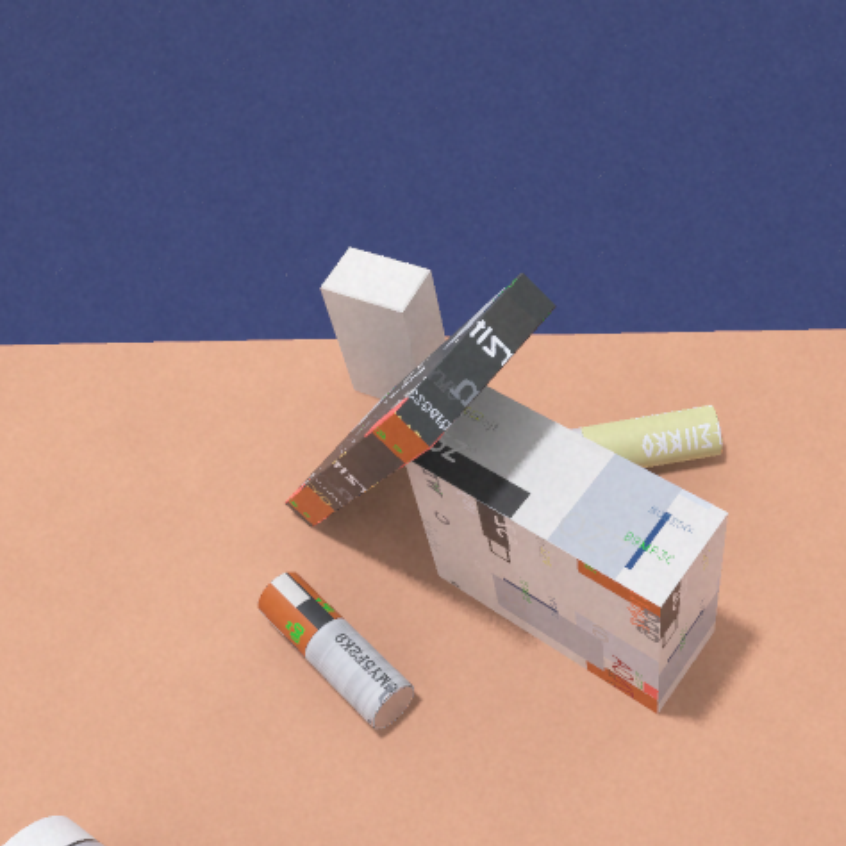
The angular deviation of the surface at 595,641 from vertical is 0 degrees.
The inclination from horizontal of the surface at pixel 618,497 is 0 degrees.
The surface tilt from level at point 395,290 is 0 degrees.
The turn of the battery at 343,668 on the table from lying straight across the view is 47 degrees.
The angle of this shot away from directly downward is 37 degrees.
